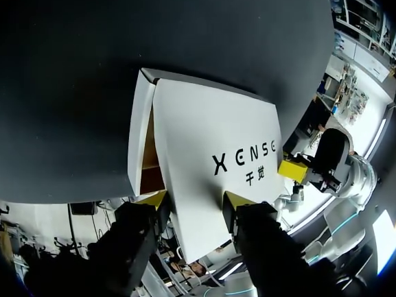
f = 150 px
hey which is further back, the surface at (307,195) or the printed lid near (208,137)
the surface at (307,195)
hey which is further back, the surface at (311,117) or the surface at (304,227)
the surface at (304,227)
hey which is further back, the surface at (164,60) or the surface at (301,216)
the surface at (301,216)
What depth would a depth sensor at the camera report for the surface at (80,152)? No need to be exact.
12 centimetres
Can you tell how far the surface at (202,140) is from the camera? No need to be exact.
11 centimetres
Next, the distance between the surface at (311,117) and the printed lid near (208,137). No need to be exact.
407 centimetres
